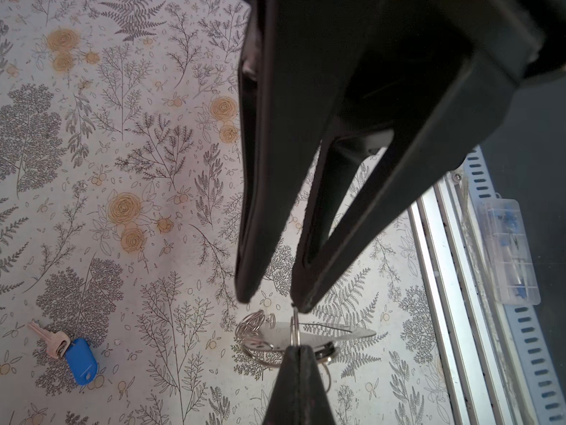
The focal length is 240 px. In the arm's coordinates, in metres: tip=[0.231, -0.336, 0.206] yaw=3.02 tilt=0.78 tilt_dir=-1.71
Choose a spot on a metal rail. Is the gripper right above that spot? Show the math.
Metal rail: pixel (447, 292)
Spot straight below the gripper: (295, 322)
Offset right in the picture ≈ 0.194 m
Offset up in the picture ≈ 0.030 m
Picture right, in the arm's axes = (cos(yaw), sin(yaw)) = (cos(3.02), sin(3.02)) = (-0.993, 0.121)
Picture up, in the arm's axes = (-sin(yaw), cos(yaw)) = (-0.121, -0.993)
Move = offset right × picture right + offset up × picture up = 0.194 × (-0.993, 0.121) + 0.030 × (-0.121, -0.993) = (-0.196, -0.006) m
Target = tip + move = (0.231, -0.336) + (-0.196, -0.006) = (0.035, -0.342) m
Length of the move = √((-0.196)² + (-0.006)²) = 0.196 m
Lined up (within 0.02 m)? 0.196 ≥ 0.02, so no
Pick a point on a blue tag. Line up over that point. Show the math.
Blue tag: pixel (80, 361)
Spot straight below the gripper: (295, 322)
Offset right in the picture ≈ -0.222 m
Offset up in the picture ≈ -0.031 m
Picture right, in the arm's axes = (cos(yaw), sin(yaw)) = (cos(3.02), sin(3.02)) = (-0.993, 0.121)
Picture up, in the arm's axes = (-sin(yaw), cos(yaw)) = (-0.121, -0.993)
Move = offset right × picture right + offset up × picture up = -0.222 × (-0.993, 0.121) + (-0.031) × (-0.121, -0.993) = (0.224, 0.004) m
Target = tip + move = (0.231, -0.336) + (0.224, 0.004) = (0.455, -0.332) m
Length of the move = √(0.224² + 0.004²) = 0.224 m
Lined up already (within 0.02 m)? 0.224 ≥ 0.02, so no
